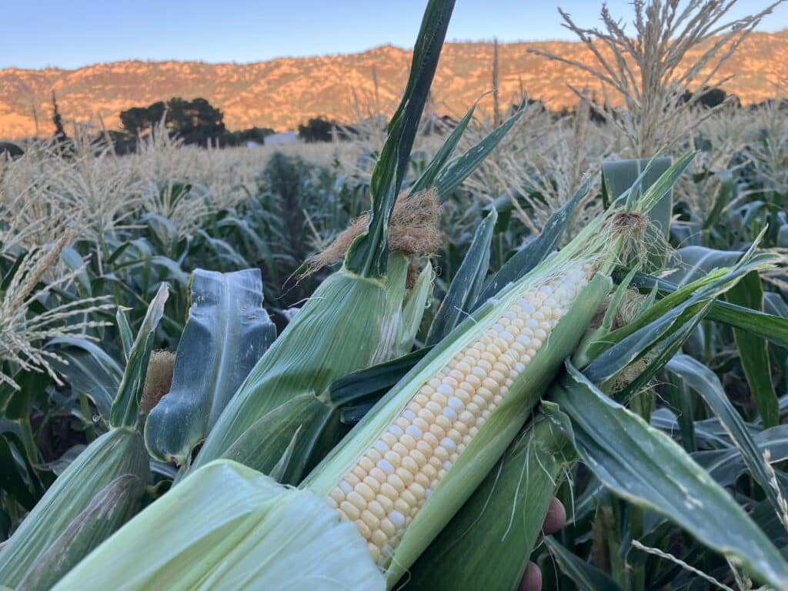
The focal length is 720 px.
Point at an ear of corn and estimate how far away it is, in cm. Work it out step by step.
Location: (464, 403)
Opposite edges: (357, 526), (612, 233)
Span in pixels = √((612 − 357)² + (526 − 233)²) = 388 px
True span ≈ 17.0 cm
Depth = focal length × true span ÷ span in pixels = 720 × 17.0 ÷ 388 = 31.5 cm
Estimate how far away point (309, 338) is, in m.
0.353
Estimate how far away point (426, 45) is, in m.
0.337
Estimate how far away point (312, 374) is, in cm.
34.4
